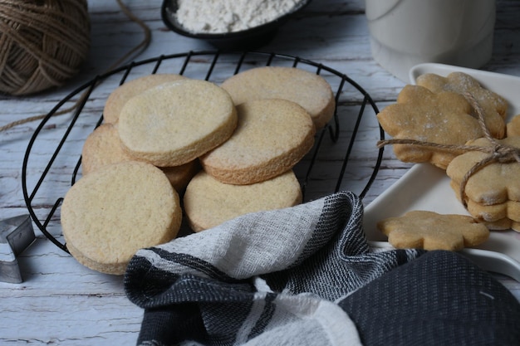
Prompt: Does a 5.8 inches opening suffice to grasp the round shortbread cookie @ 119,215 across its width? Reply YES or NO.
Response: YES

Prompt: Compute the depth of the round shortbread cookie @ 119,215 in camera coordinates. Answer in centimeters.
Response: It's about 58.4 centimeters away.

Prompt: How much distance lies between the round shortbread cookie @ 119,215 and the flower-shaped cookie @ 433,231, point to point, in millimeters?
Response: It comes to 174 millimeters.

